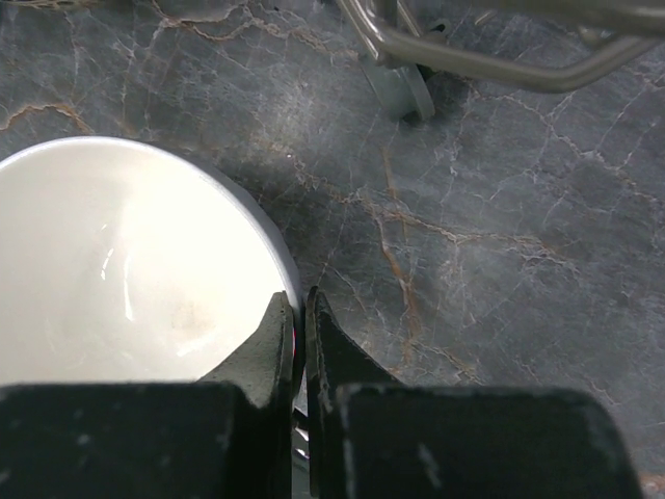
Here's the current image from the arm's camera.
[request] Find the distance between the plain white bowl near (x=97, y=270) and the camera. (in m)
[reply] ~0.172 metres.
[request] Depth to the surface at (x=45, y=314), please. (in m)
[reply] ~0.162 metres.
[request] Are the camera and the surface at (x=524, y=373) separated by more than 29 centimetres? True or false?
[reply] False.
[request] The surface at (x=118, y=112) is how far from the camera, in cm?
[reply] ~20.3 centimetres.
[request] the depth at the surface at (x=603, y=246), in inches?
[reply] ~7.1 inches.
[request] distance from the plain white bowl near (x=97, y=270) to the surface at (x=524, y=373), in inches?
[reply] ~7.1 inches.
